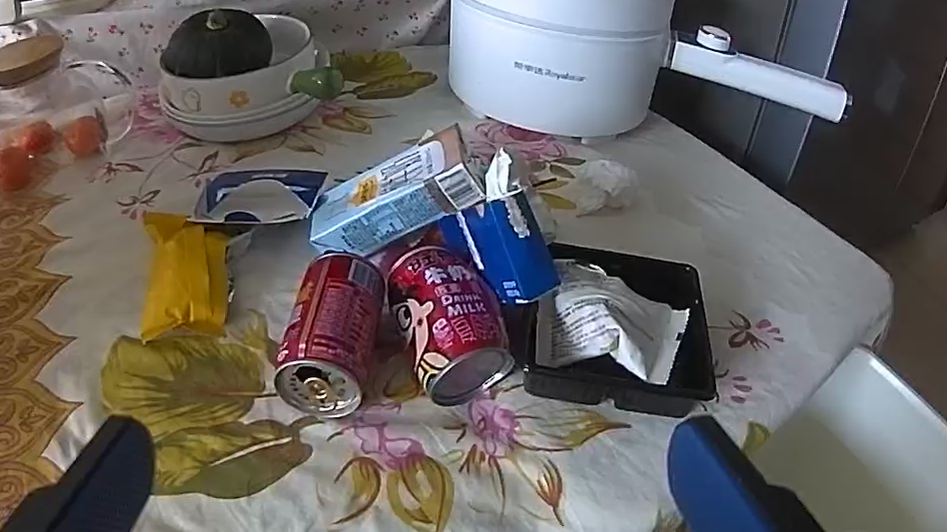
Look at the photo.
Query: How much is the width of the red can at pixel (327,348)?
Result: 1.9 inches
